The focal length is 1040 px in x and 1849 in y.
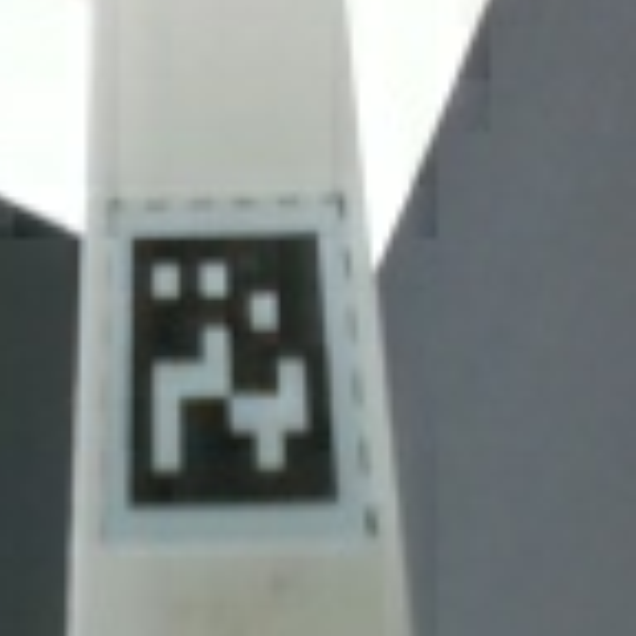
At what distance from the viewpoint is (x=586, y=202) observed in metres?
0.229

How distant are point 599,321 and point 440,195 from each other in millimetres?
44

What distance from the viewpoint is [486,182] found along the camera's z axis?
22.4 cm

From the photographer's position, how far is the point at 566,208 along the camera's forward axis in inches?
9.01

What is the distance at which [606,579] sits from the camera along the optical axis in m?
0.281

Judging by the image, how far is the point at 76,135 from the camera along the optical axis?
0.169 m

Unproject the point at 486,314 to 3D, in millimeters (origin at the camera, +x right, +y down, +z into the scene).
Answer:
(37, 0, 239)

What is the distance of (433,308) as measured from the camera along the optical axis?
237mm

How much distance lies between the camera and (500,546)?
27.3 centimetres

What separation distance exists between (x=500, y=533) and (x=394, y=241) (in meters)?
0.065

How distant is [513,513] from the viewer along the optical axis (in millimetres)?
268

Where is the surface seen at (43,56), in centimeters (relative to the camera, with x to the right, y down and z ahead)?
(-4.3, -2.3, 16.2)

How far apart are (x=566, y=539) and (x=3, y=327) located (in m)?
0.143

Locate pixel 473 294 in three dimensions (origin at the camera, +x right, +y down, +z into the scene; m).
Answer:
(0.034, -0.003, 0.237)

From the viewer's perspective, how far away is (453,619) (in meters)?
0.284

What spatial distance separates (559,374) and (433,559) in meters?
0.044
